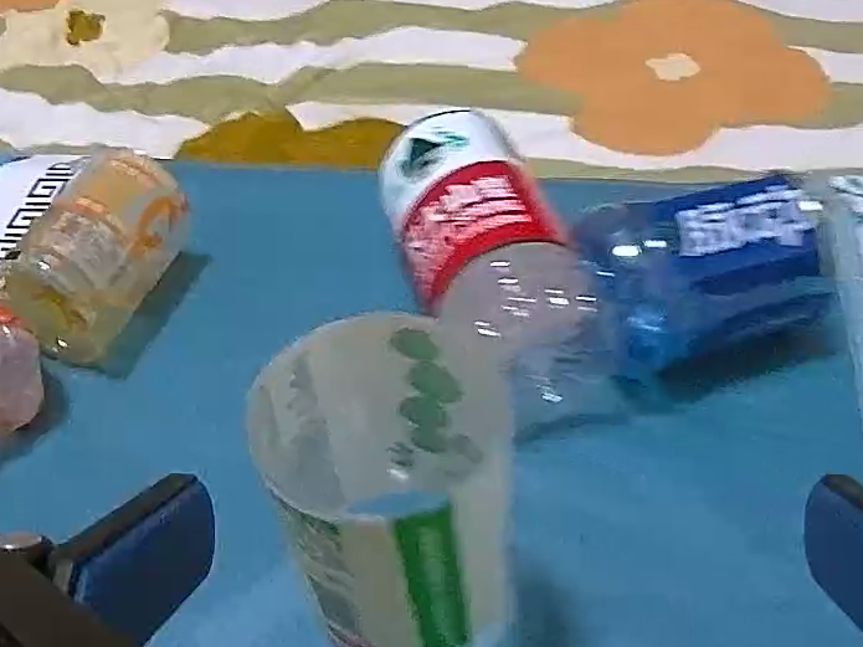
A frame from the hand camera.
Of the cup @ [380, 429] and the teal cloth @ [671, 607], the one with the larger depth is the teal cloth.
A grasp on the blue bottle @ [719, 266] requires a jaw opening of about 0.058 meters.
